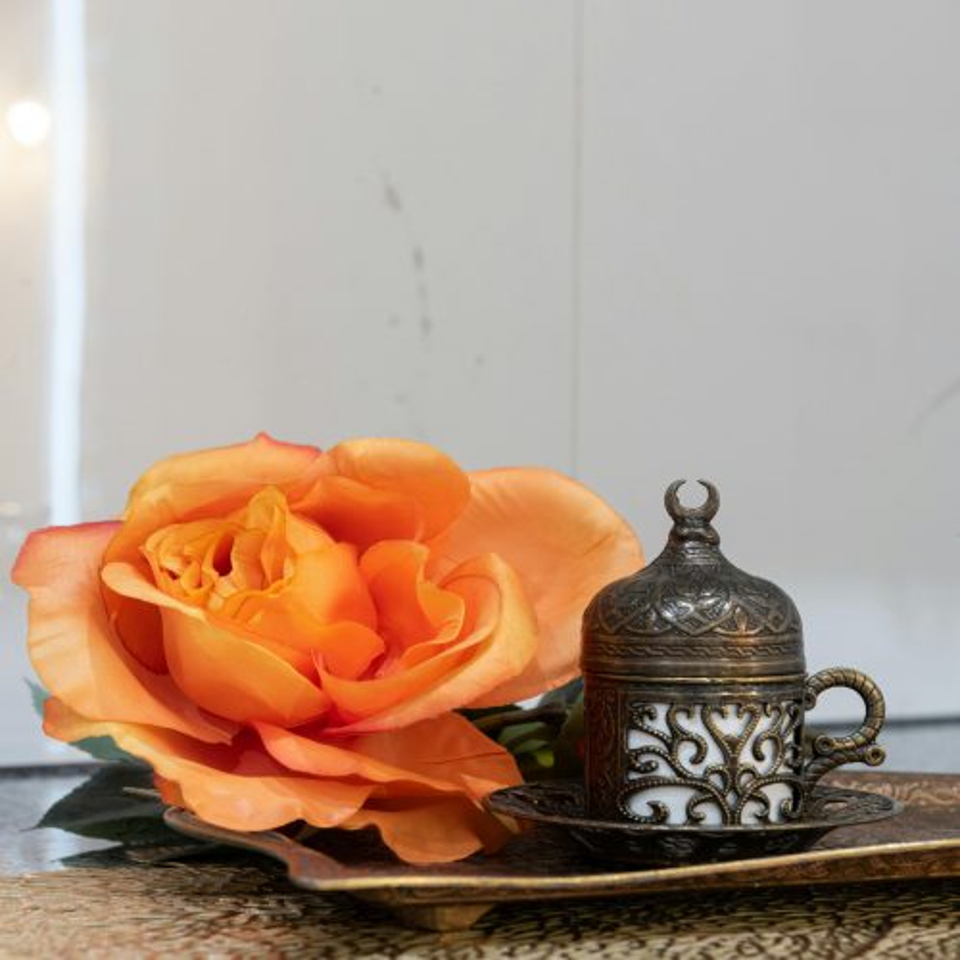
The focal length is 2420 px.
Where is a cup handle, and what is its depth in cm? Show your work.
Location: (857, 740)
Edges: (807, 795), (855, 671)
Apparent size = √((855 − 807)² + (795 − 671)²) = 133 px
Physical size ≈ 3.7 cm
Distance = focal length × physical size / apparent size = 2420 × 3.7 / 133 = 67.3 cm
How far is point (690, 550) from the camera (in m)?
0.67
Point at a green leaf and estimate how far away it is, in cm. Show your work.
Location: (112, 809)
Edges: (50, 807), (162, 813)
Apparent size = √((162 − 50)² + (813 − 807)²) = 112 px
Physical size ≈ 3.6 cm
Distance = focal length × physical size / apparent size = 2420 × 3.6 / 112 = 77.8 cm
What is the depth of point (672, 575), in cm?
66.0
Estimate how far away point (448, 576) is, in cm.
69.4
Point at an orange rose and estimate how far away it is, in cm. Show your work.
Location: (319, 632)
Edges: (31, 649), (636, 563)
Apparent size = √((636 − 31)² + (649 − 563)²) = 611 px
Physical size ≈ 17.0 cm
Distance = focal length × physical size / apparent size = 2420 × 17.0 / 611 = 67.3 cm
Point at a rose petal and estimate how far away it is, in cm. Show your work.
Location: (221, 776)
Edges: (45, 719), (348, 815)
Apparent size = √((348 − 45)² + (815 − 719)²) = 318 px
Physical size ≈ 8.5 cm
Distance = focal length × physical size / apparent size = 2420 × 8.5 / 318 = 64.7 cm
